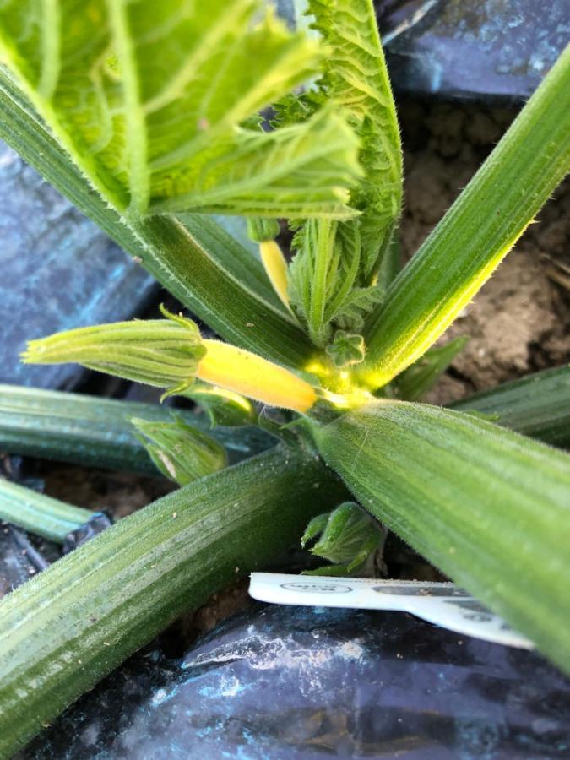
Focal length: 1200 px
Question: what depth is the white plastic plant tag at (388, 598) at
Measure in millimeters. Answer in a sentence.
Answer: The white plastic plant tag at (388, 598) sits 318 millimeters from the camera.

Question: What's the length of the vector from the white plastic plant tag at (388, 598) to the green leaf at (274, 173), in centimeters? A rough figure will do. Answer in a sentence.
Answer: The 3D distance between the white plastic plant tag at (388, 598) and the green leaf at (274, 173) comes to 12 centimeters.

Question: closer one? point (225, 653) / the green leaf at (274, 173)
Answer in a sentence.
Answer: Of point (225, 653) and the green leaf at (274, 173), the lower depth value goes to the green leaf at (274, 173).

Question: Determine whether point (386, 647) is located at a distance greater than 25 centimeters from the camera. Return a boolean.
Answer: true

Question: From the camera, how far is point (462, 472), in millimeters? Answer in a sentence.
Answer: The distance between the lens and point (462, 472) is 298 millimeters.

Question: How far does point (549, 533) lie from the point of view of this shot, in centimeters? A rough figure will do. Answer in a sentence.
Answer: From where the picture was taken, point (549, 533) is about 27 centimeters away.

